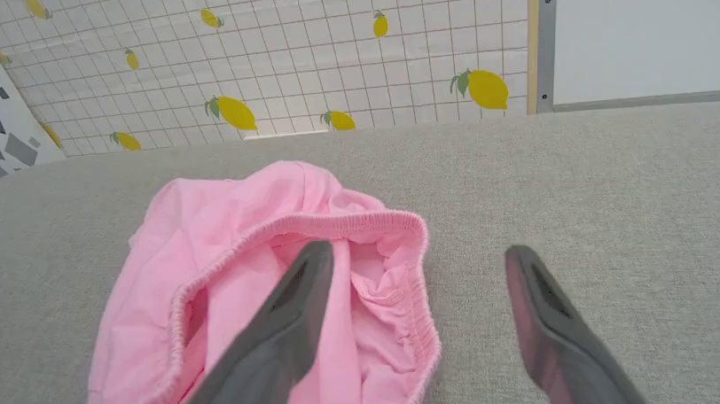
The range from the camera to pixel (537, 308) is 9 cm.
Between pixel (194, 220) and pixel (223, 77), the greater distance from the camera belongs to pixel (223, 77).
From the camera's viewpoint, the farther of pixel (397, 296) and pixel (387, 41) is pixel (387, 41).
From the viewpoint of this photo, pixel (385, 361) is 21 cm away.
